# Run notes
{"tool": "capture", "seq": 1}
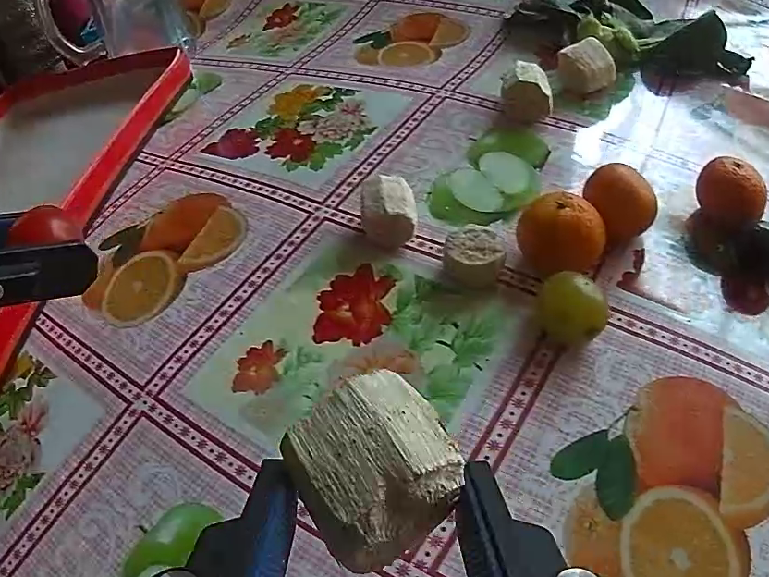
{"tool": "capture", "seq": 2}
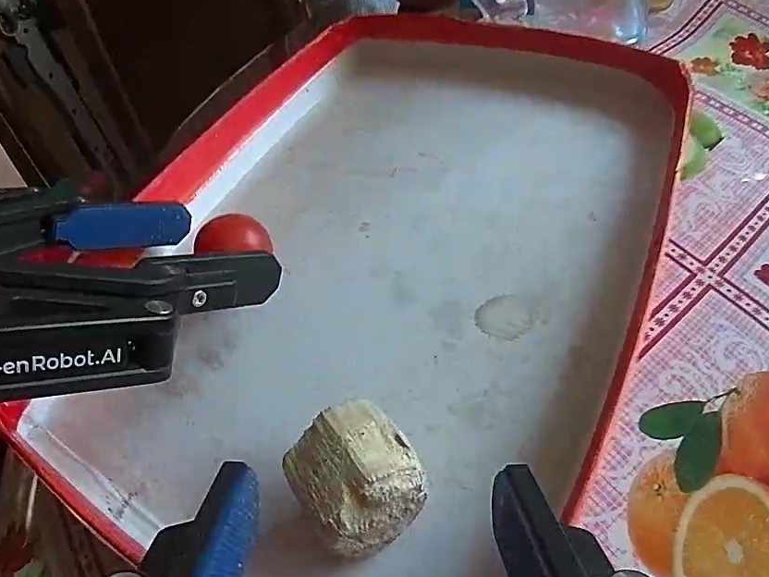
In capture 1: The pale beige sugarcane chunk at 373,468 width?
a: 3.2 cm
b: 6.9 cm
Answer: a
